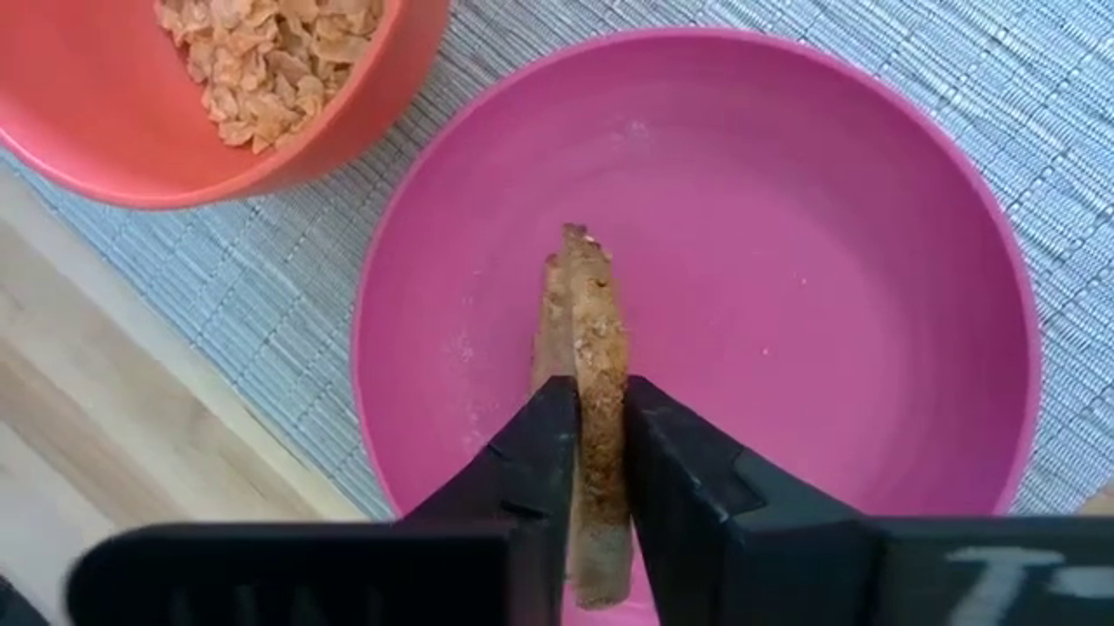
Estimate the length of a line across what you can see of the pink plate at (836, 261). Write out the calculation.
Actual size ≈ 18.6 cm
Edge pixels: (364, 270), (1026, 272)
Apparent size = √((1026 - 364)² + (272 - 270)²) = 662 px
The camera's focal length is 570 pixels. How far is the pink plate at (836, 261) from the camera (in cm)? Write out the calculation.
Depth = focal length · actual size / apparent size = 570 · 18.6 / 662 = 16.0 cm
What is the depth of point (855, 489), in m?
0.17
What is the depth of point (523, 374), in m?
0.20
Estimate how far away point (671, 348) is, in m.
0.19
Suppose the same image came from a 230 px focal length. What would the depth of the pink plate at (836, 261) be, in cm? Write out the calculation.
Depth = focal length · actual size / apparent size = 230 · 18.6 / 662 = 6.5 cm
